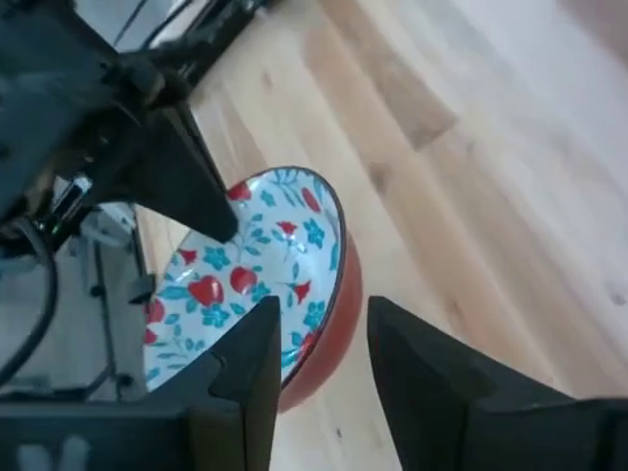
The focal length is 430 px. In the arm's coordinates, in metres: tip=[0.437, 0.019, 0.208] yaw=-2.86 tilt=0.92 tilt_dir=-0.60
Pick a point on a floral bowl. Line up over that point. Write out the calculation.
Floral bowl: at (288, 259)
Where the gripper would land: (520, 344)
Error right in the image: about -0.072 m
Error up in the image: about 0.040 m
Image right, in the arm's axes = (cos(yaw), sin(yaw)) = (cos(-2.86), sin(-2.86)) = (-0.961, -0.278)
Image up, in the arm's axes = (-sin(yaw), cos(yaw)) = (0.278, -0.961)
Move = error right * image right + error up * image up = -0.072 * (-0.961, -0.278) + 0.040 * (0.278, -0.961) = (0.080, -0.018) m
New position = tip + move = (0.437, 0.019) + (0.080, -0.018) = (0.517, 0.001) m
Distance to move = sqrt(0.080^2 + (-0.018)^2) = 0.082 m
Lined up to begin with (within 0.02 m)? 0.082 >= 0.02, so no
